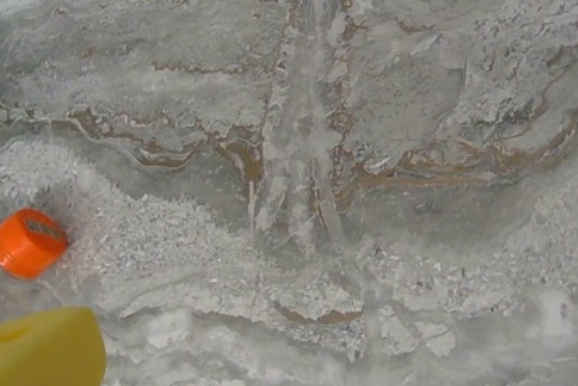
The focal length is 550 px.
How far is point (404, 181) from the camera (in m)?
0.238
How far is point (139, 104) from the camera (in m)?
0.290
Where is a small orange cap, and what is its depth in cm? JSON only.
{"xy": [25, 244], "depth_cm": 24.9}
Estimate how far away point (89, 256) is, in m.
0.274
